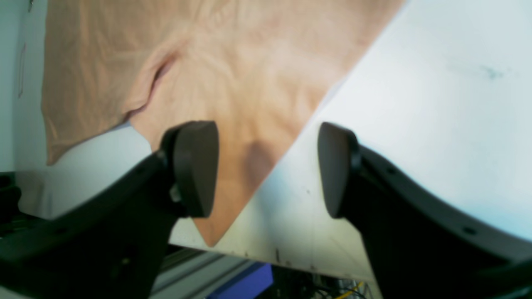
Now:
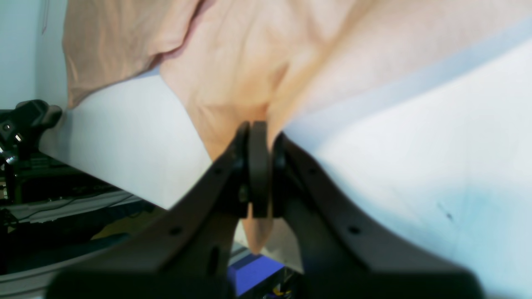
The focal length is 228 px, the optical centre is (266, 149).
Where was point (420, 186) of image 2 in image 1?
[299, 176]
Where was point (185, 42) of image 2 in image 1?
[149, 100]
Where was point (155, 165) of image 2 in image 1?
hidden
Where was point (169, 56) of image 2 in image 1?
[138, 111]
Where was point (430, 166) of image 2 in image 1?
[301, 163]
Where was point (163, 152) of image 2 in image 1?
hidden
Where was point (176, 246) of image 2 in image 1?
on the gripper
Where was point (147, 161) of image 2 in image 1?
hidden
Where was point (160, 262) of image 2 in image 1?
on the gripper
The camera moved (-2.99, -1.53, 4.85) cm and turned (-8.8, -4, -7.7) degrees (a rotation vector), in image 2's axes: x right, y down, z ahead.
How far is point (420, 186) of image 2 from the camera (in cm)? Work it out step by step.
In image 1: (299, 176)
Lens distortion: small
Corrected for the turn = (299, 176) rotated by (8.8, 4, 7.7) degrees = (314, 146)
Parallax in x = 314 - 420 = -106 px
Pixels from centre = 314 - 266 = 48 px
Depth = (focal length * move right - pixels from centre * move ahead) / parallax = (228 * (-2.99) - 48 * 4.85) / (-106) = (-681.72 - 232.8) / (-106) = -914.52 / (-106) = 8.6 cm
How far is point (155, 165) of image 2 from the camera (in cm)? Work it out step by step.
In image 1: hidden, so can't triangulate
Estimated depth ~ 21.9 cm
